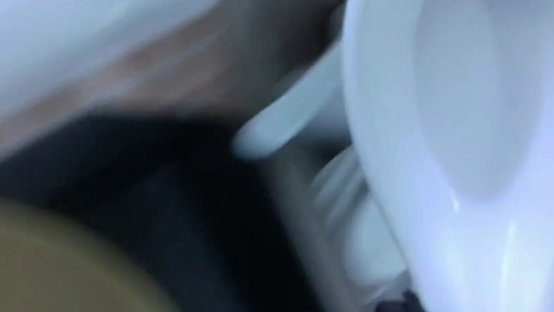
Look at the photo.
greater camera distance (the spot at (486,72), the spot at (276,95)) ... The spot at (276,95).
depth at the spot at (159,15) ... 7.7 in.
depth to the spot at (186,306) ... 12.1 in.
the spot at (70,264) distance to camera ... 9.0 in.
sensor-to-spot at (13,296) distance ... 9.8 in.
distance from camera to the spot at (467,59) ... 5.5 in.
